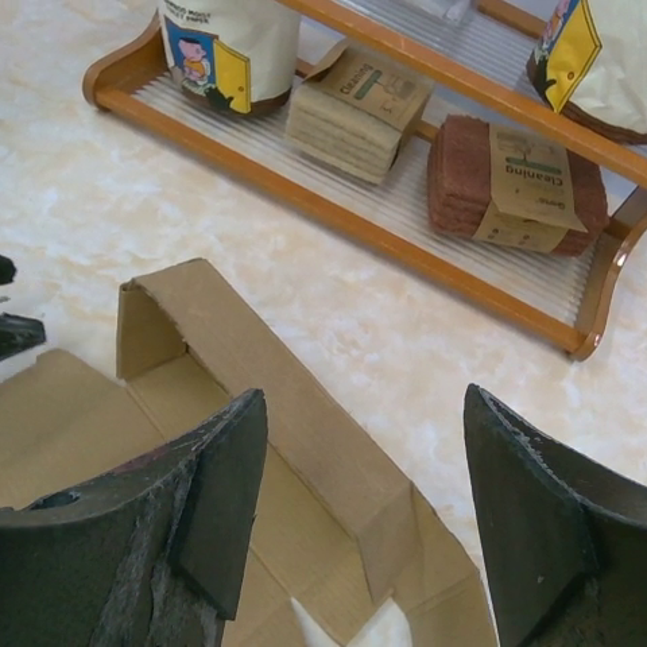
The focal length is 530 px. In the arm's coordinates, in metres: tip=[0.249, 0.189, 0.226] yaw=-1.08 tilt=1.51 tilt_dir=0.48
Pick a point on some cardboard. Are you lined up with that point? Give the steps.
Cardboard: at (351, 525)
Going straight down, the gripper lands at: (289, 565)
Offset right in the image ≈ 0.018 m
Offset up in the image ≈ -0.002 m
Image right, in the arm's axes = (cos(yaw), sin(yaw)) = (cos(-1.08), sin(-1.08)) = (0.471, -0.882)
Image up, in the arm's axes = (-sin(yaw), cos(yaw)) = (0.882, 0.471)
Move = offset right × image right + offset up × image up = 0.018 × (0.471, -0.882) + (-0.002) × (0.882, 0.471) = (0.007, -0.017) m
Target = tip + move = (0.249, 0.189) + (0.007, -0.017) = (0.256, 0.172) m
Length of the move = √(0.007² + (-0.017)²) = 0.018 m
Lined up (within 0.02 m)? 0.018 < 0.02, so yes
